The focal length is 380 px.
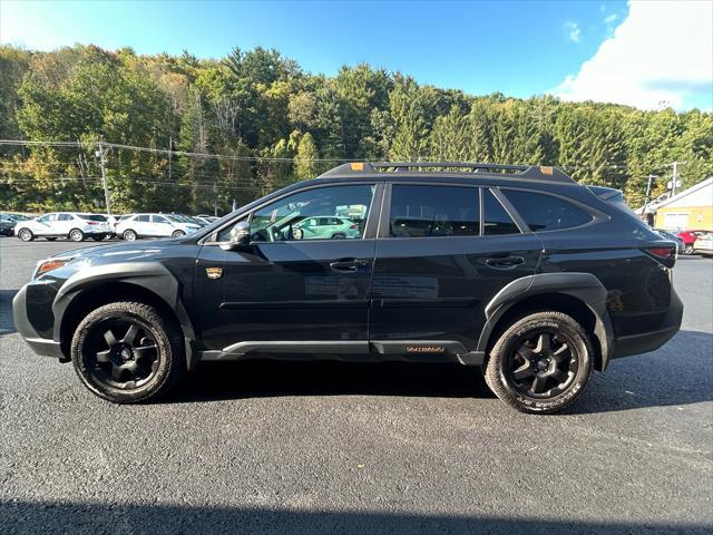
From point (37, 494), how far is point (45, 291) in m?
1.54

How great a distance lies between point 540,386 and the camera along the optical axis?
2.96 meters

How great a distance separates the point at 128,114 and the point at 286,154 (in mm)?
23043

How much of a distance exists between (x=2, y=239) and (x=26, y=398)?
26.8 meters

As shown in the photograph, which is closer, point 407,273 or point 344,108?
point 407,273

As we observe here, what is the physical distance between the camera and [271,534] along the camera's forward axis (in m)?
1.80

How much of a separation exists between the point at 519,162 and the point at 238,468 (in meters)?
67.1

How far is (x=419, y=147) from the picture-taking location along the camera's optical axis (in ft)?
221

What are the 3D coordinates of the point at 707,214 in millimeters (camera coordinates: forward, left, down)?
(34500, -32153, -4841)

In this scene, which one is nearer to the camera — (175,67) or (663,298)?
(663,298)

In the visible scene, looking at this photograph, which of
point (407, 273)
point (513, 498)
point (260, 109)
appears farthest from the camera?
point (260, 109)

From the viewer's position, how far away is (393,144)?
230 feet

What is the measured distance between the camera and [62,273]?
2.95 metres

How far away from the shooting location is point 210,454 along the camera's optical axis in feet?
7.86

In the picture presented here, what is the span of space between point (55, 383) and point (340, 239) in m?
2.79

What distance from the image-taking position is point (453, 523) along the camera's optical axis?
190 centimetres

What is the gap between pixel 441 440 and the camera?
2.59m

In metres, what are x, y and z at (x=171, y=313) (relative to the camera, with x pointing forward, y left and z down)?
(2.95, 1.45, 0.36)

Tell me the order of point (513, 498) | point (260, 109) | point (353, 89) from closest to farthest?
point (513, 498) → point (260, 109) → point (353, 89)

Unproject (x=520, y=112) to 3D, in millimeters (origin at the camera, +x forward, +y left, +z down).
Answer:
(67500, -29410, -27815)

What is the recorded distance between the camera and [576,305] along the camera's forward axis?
2.97 m

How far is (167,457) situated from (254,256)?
4.63 ft
